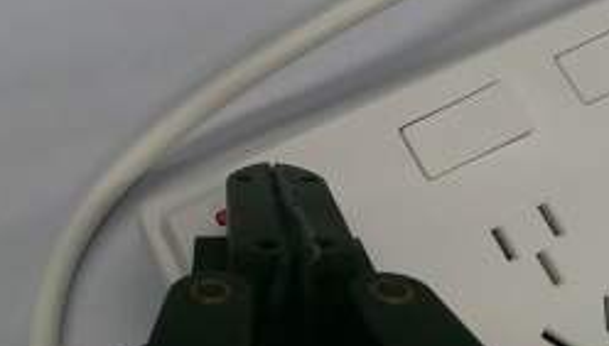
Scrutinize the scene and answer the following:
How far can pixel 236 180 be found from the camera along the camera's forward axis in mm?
102

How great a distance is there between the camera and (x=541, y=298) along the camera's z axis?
121 mm

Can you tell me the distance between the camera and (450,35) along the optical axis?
0.165 metres

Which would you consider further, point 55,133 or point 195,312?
point 55,133

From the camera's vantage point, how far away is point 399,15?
0.539 ft

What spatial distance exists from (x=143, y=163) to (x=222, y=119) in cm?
2.9

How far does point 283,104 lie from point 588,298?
0.283 ft

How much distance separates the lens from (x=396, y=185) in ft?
0.400

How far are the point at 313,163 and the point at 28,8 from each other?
9.6cm

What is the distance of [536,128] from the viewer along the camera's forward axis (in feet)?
0.432

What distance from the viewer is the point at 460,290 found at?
0.118 m

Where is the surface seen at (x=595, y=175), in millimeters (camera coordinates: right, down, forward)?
(66, 1, 131)

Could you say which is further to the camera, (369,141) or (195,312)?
(369,141)

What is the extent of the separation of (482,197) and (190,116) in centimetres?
7.0

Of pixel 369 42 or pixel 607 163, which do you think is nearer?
pixel 607 163

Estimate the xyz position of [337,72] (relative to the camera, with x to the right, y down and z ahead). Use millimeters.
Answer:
(9, -28, 156)

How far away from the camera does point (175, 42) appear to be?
0.150 meters
